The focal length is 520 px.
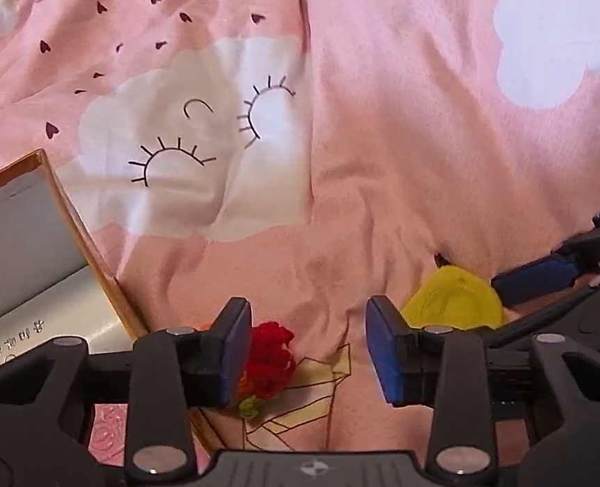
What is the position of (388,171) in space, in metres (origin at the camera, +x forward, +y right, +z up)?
(0.313, 0.055, 0.044)

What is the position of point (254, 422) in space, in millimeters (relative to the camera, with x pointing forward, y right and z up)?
(242, -22, -88)

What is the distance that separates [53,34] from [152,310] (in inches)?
12.15

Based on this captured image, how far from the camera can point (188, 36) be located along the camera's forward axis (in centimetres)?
38.4

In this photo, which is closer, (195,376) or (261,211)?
(195,376)

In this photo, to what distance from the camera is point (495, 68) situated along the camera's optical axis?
0.908ft

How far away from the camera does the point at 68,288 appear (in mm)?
262

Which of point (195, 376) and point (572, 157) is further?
point (572, 157)

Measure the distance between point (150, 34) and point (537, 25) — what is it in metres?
0.308

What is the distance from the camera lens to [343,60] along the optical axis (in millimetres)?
329

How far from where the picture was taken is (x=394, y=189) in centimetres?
30.8

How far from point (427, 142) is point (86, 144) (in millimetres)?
225

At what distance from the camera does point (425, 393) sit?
10.7 centimetres

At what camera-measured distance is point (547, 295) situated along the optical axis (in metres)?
0.231

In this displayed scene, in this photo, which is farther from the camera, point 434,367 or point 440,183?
point 440,183

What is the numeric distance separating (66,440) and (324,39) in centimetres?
32.4

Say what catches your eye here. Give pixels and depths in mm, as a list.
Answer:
- toy (268, 357): 228 mm
- pink cloud-print duvet (380, 35): 312 mm

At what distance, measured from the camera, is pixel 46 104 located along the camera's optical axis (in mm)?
348
